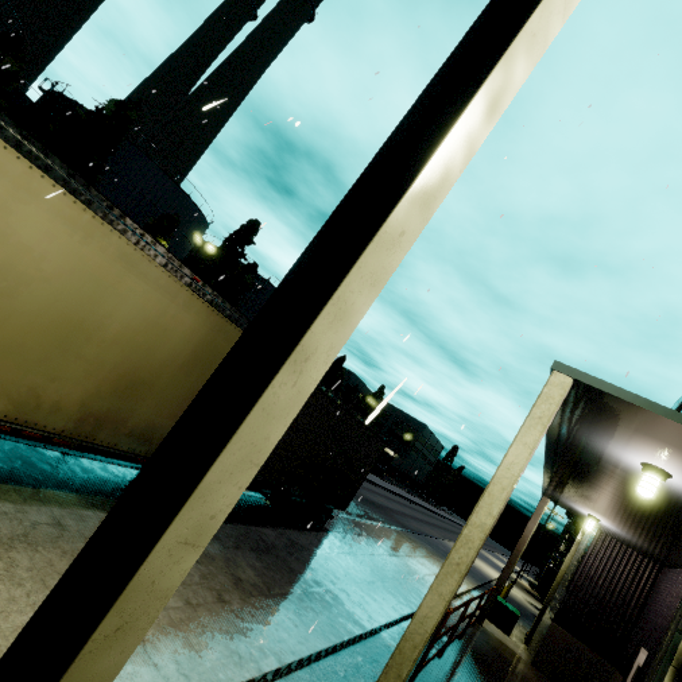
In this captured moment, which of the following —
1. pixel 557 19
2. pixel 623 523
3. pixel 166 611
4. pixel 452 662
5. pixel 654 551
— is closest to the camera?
pixel 557 19

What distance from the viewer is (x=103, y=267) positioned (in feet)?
17.3

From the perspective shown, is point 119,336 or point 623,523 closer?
point 119,336

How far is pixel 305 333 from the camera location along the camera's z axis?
1.07 m

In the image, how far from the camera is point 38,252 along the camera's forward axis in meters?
4.71

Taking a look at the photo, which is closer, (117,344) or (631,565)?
(117,344)

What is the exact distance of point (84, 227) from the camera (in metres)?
4.94

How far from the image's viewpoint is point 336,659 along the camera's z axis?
23.9 feet

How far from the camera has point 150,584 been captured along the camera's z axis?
1.01m

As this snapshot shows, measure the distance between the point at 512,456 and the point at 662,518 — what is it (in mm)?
5735

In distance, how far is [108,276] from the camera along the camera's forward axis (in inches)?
211

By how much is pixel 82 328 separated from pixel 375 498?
35705mm

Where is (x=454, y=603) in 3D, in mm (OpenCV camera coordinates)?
(4670, 10678, 17205)

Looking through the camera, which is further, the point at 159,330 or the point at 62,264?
the point at 159,330

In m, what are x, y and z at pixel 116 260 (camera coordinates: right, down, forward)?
(-2.68, -0.96, 5.36)

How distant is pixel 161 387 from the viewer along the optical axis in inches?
261

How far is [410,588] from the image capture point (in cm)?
1398

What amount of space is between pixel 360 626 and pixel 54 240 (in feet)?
28.0

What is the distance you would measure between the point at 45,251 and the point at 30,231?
24 centimetres

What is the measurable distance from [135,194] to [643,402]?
44.8m

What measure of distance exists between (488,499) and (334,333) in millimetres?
4492

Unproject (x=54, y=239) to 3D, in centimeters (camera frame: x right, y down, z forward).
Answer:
(-303, -108, 477)

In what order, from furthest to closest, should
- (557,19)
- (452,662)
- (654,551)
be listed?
(654,551) > (452,662) > (557,19)
